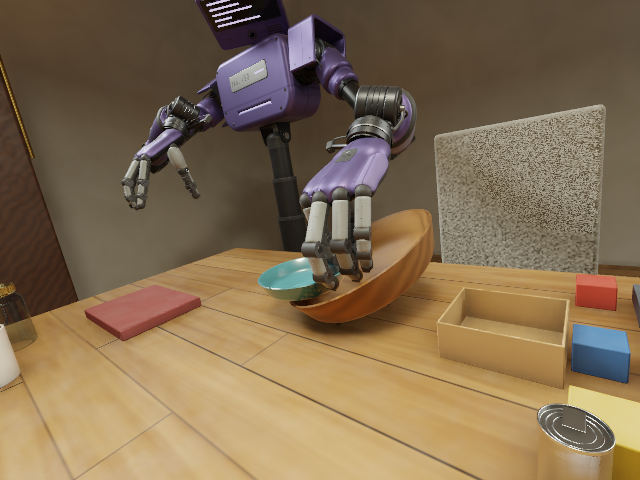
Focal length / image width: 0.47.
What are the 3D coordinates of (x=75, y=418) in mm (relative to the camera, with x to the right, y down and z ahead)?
(-337, 246, 431)

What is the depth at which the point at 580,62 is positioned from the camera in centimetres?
218.9

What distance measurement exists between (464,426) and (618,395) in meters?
0.17

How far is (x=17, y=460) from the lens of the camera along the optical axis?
0.37 metres

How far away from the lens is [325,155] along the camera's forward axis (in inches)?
148.13

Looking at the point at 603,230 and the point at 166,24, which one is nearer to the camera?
the point at 603,230

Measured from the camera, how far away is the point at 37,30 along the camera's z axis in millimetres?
2248

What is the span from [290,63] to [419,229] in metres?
0.96

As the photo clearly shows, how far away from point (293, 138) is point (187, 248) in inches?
75.15

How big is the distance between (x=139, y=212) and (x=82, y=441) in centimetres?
279.4

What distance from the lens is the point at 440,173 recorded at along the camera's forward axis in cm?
113.7

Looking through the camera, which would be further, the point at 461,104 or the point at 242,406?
the point at 461,104

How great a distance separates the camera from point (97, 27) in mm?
2522

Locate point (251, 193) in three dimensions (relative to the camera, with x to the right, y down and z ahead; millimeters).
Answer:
(-818, -555, 3737)

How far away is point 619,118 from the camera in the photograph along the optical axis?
2141 mm

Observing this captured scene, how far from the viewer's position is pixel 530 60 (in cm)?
235.4

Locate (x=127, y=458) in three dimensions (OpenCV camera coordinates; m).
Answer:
(-0.216, 0.245, 0.351)

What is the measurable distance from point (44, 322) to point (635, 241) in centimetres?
332.4

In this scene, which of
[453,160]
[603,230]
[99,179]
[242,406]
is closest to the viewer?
[242,406]

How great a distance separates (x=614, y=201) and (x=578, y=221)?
192.8 centimetres

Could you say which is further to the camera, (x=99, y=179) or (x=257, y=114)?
(x=99, y=179)

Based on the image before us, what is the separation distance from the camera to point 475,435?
1.034 feet

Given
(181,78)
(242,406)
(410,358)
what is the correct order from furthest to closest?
(181,78)
(410,358)
(242,406)
